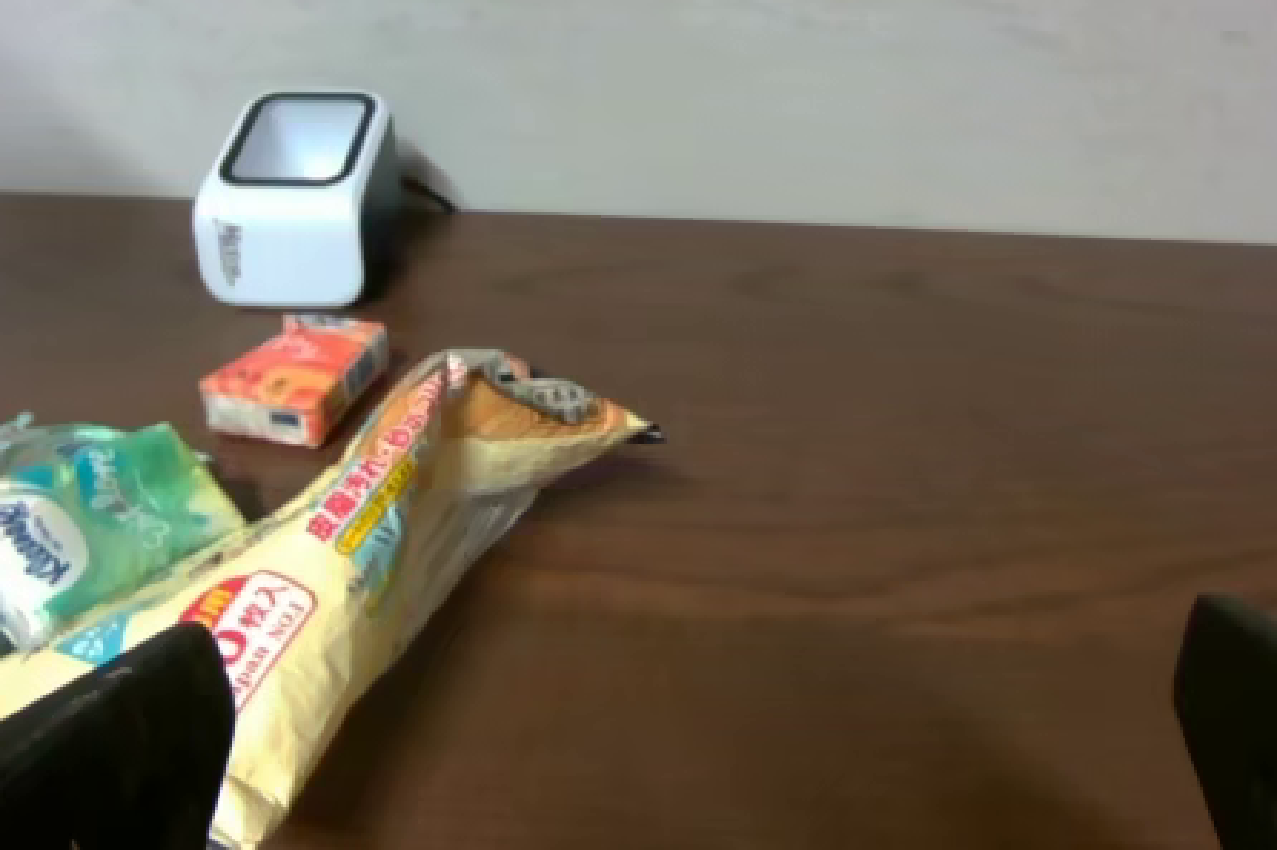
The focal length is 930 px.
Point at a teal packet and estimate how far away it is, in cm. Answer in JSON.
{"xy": [73, 525], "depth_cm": 28.3}
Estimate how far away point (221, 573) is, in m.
0.24
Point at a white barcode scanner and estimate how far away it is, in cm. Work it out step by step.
Position in the image: (302, 187)
Opposite edges: (196, 200), (396, 200)
Span in the image = 396 − 196 = 200 px
Real span ≈ 10.3 cm
Distance from the camera = focal length × real span / span in the image = 930 × 10.3 / 200 = 47.9 cm
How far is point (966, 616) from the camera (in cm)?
32.1
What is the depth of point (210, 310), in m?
0.49
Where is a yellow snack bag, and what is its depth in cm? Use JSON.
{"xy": [313, 590], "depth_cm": 23.3}
